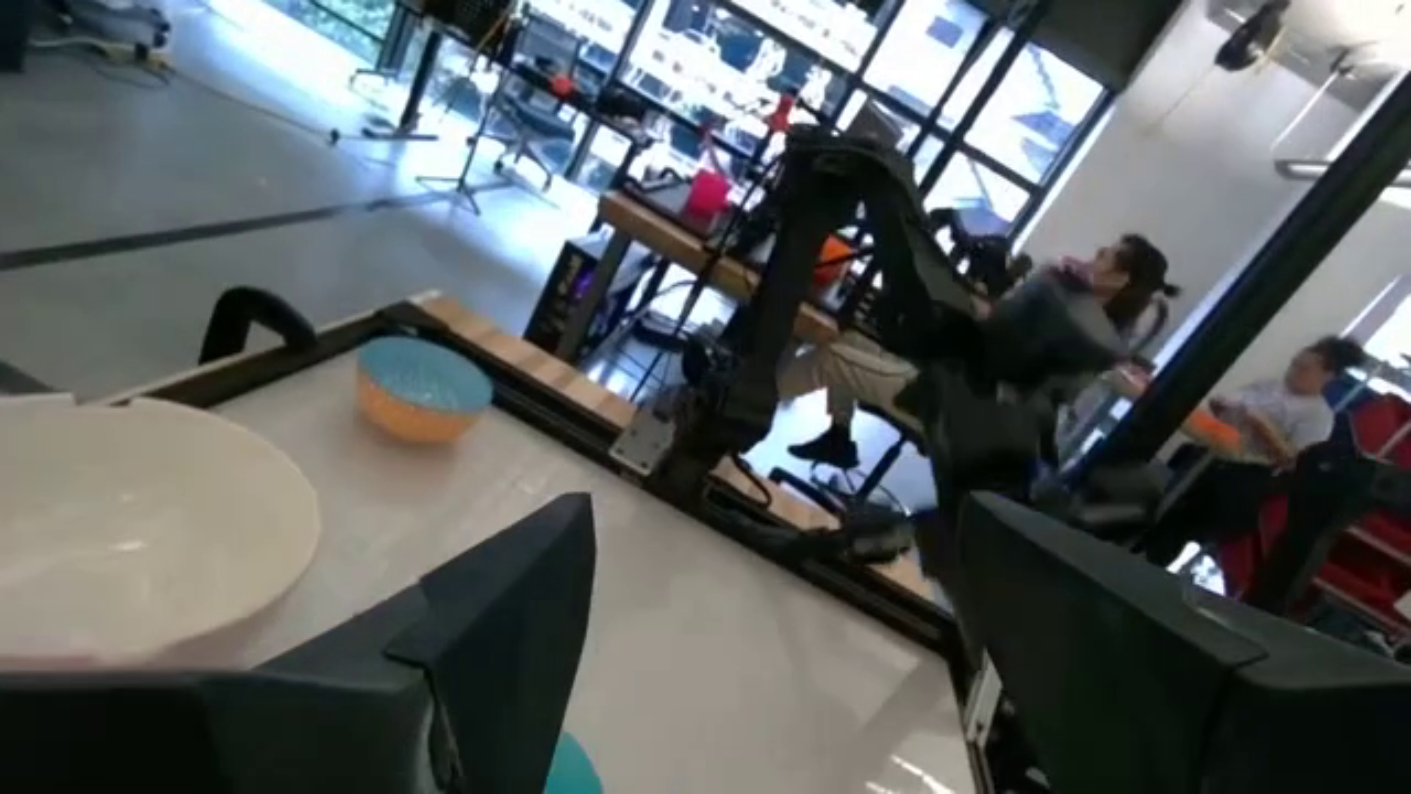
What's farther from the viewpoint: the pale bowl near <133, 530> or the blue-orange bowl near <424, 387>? blue-orange bowl
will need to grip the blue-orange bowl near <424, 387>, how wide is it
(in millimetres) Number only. 108
